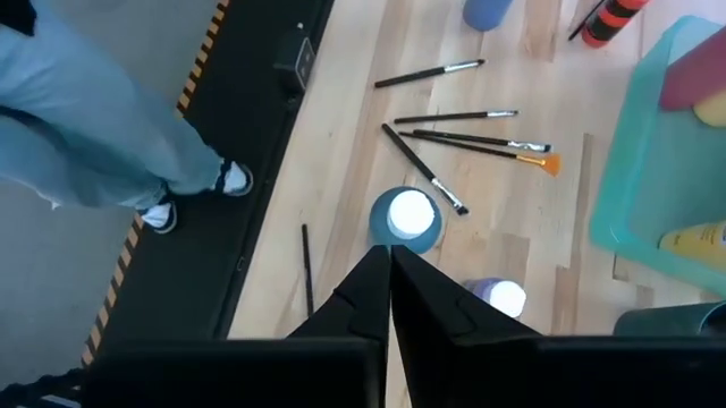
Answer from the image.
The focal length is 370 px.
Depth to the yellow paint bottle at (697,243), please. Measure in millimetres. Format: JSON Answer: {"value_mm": 337}
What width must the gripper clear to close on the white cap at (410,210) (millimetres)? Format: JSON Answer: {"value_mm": 27}
